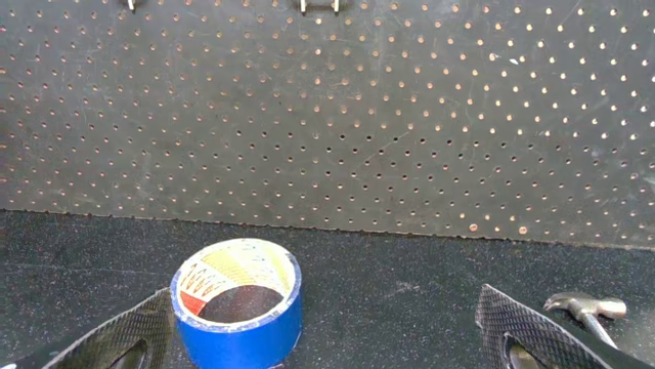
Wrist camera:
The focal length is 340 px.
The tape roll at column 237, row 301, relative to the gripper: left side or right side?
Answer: Left.
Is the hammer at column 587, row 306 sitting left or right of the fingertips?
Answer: Right.
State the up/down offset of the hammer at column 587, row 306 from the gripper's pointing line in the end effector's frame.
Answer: 137 mm down.
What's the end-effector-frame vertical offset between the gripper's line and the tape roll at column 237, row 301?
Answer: 145 mm down.
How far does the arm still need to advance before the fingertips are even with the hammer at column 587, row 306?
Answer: 120 mm.
